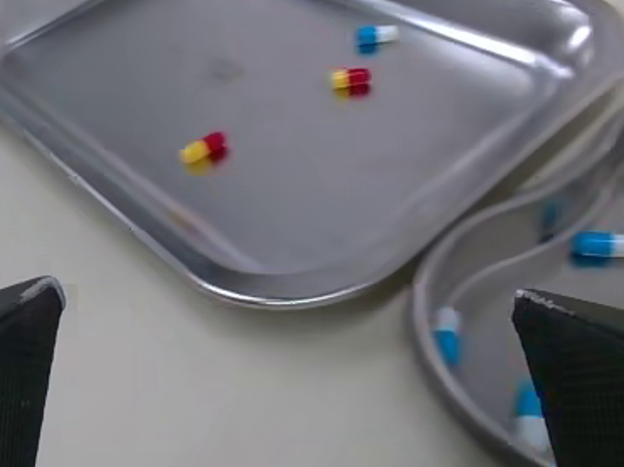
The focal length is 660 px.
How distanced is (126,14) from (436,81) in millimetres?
192

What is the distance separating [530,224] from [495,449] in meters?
0.08

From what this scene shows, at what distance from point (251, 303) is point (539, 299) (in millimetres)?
105

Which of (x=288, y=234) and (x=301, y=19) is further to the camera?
(x=301, y=19)

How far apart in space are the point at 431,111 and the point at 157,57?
0.15 meters

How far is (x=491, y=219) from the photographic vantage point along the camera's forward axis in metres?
0.20

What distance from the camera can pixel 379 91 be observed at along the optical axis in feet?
0.97

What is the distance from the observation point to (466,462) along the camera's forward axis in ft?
0.57

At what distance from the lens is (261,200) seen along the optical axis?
255 mm

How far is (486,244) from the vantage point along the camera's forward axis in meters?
0.21

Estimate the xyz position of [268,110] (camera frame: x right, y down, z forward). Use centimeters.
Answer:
(-2.0, -5.5, 29.5)

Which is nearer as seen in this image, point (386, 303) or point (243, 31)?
point (386, 303)

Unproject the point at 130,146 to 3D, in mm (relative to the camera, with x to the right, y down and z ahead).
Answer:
(-81, -39, 288)

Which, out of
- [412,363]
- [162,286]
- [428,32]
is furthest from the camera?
[428,32]

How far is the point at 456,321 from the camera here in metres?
0.20

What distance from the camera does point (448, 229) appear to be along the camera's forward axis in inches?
7.97

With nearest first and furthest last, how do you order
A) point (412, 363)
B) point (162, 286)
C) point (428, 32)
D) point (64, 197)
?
point (412, 363) < point (162, 286) < point (64, 197) < point (428, 32)

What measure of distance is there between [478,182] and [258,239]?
0.257 ft

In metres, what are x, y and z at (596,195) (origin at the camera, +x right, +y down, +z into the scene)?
(0.094, -0.012, 0.230)

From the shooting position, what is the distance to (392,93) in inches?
11.54

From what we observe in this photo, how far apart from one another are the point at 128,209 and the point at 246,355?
0.07 meters

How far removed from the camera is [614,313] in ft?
0.29
